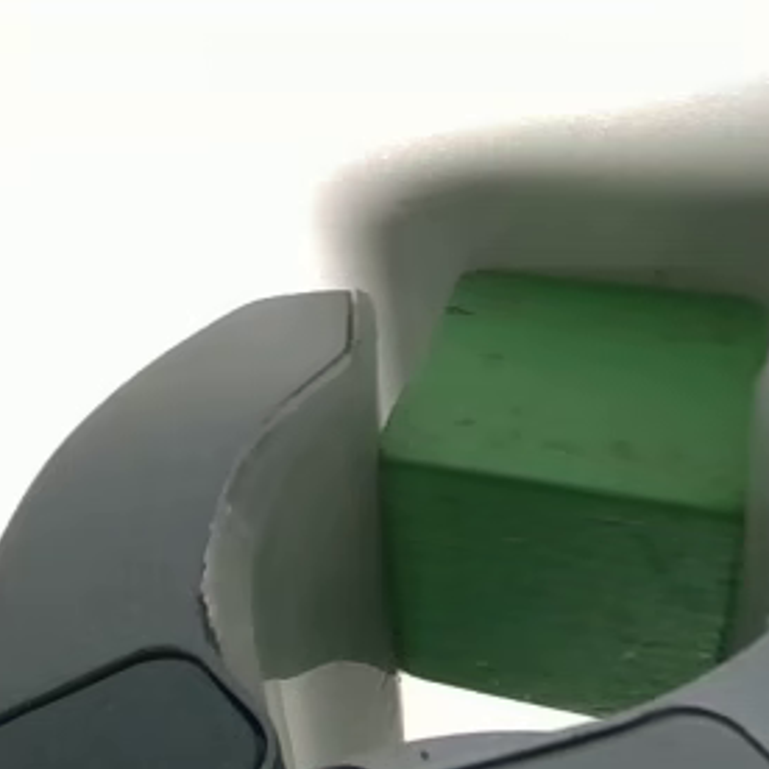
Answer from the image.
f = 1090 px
narrower than 6 centimeters, the green cube?
A) Yes B) No
A)
Quick question, how long is the green cube?
A) 8 centimeters B) 13 centimeters C) 19 centimeters D) 5 centimeters
D)
